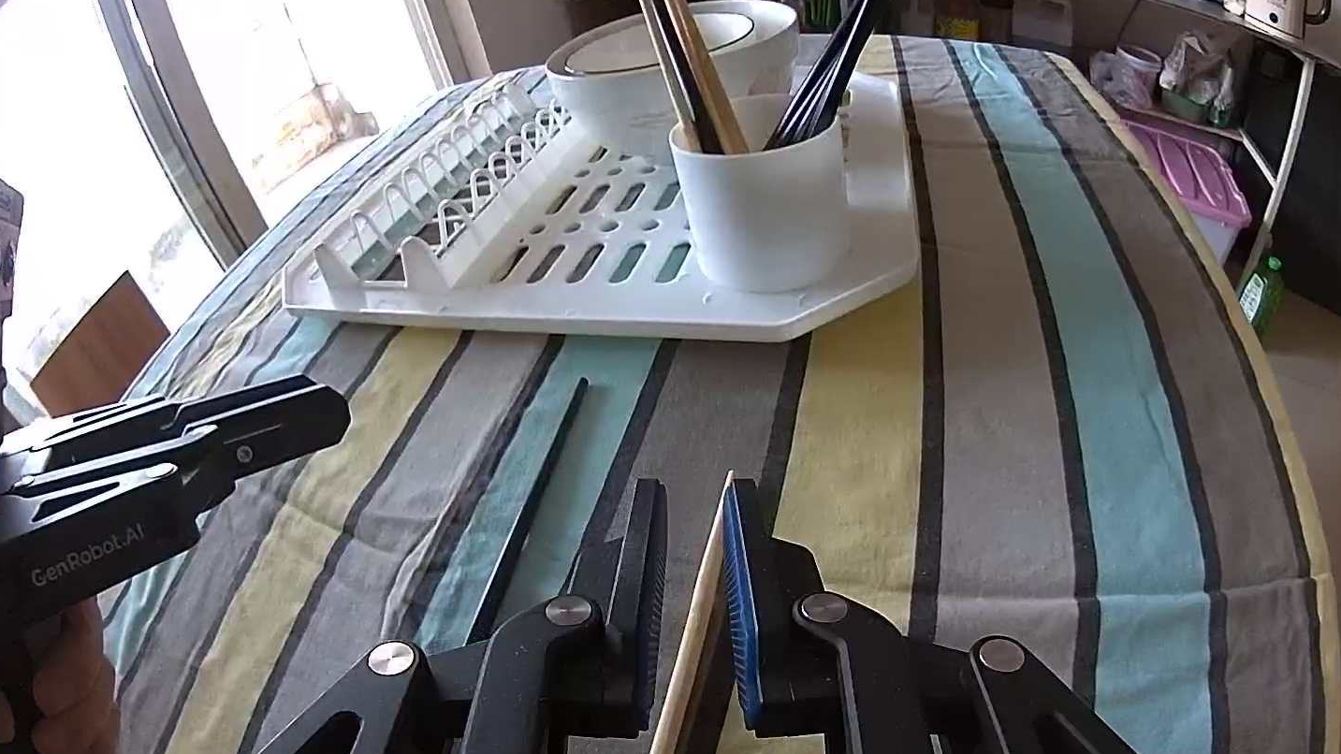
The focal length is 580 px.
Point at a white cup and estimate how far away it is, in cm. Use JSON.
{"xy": [768, 217], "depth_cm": 20.0}
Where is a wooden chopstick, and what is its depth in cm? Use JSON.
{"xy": [706, 74], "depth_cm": 22.3}
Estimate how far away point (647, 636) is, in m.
0.077
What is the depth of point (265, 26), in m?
1.855
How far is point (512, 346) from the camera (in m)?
0.245
